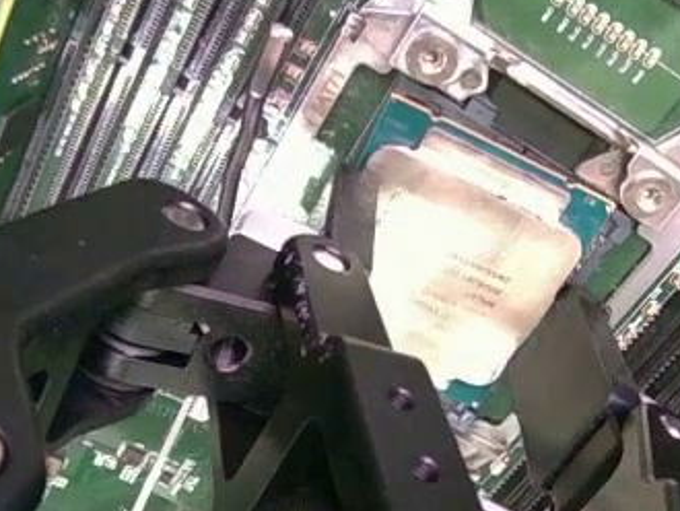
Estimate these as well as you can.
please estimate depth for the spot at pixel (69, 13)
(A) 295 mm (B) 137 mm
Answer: (B)
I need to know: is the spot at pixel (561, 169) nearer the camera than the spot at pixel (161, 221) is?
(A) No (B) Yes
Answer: (A)
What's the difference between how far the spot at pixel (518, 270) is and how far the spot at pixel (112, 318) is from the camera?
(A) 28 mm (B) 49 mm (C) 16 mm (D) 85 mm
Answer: (B)
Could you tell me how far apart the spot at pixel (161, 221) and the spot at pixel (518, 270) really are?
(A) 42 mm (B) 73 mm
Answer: (B)
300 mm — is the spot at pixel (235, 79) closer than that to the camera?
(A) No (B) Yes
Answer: (B)
